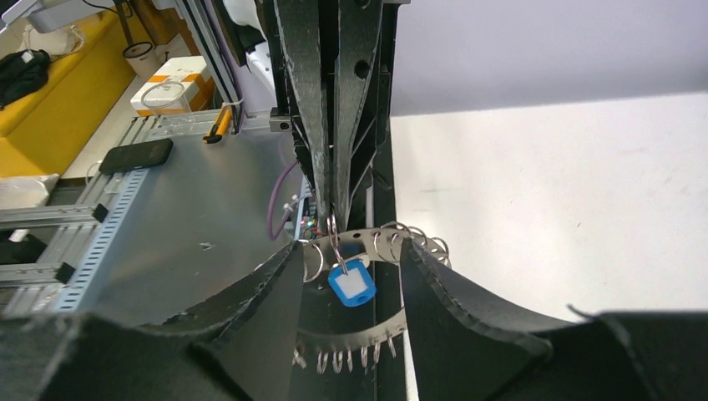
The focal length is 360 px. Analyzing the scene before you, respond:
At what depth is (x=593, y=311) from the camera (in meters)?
0.456

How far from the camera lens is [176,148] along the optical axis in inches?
30.29

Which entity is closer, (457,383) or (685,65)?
(457,383)

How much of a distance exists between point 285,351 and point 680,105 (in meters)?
0.872

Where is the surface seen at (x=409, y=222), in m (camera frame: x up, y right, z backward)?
(-0.030, 0.088, -0.578)

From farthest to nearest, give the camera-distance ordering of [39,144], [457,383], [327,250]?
[39,144] → [327,250] → [457,383]

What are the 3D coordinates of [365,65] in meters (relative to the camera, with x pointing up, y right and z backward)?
(0.071, 0.005, -0.184)

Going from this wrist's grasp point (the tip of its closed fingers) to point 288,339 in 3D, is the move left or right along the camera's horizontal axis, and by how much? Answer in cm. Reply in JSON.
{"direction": "left", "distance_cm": 1.9}

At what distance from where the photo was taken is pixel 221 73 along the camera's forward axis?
0.721 meters

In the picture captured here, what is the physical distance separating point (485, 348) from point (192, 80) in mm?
1343

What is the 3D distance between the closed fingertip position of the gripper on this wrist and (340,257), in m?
0.035

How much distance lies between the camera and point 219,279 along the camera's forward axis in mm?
554

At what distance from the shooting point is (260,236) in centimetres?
59.7

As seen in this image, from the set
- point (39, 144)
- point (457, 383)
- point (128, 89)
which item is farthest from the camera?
point (128, 89)

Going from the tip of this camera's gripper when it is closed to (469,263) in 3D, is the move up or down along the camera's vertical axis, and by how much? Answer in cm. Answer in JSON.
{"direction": "down", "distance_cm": 6.9}

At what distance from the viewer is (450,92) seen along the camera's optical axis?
0.750m

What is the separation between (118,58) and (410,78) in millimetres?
2424

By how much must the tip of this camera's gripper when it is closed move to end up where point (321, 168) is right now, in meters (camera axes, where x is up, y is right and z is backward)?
(0.036, -0.016, -0.036)

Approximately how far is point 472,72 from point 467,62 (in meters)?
0.025

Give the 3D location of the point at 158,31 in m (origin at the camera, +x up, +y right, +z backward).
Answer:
(1.246, -1.420, -2.582)

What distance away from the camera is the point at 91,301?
1.830ft

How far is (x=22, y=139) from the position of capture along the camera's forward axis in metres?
1.777

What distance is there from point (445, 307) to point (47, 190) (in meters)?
2.468

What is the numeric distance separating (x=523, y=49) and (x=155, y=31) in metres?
2.746

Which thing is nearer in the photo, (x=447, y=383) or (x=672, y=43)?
(x=447, y=383)

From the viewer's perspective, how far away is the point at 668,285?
0.466m

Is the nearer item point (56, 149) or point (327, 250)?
point (327, 250)
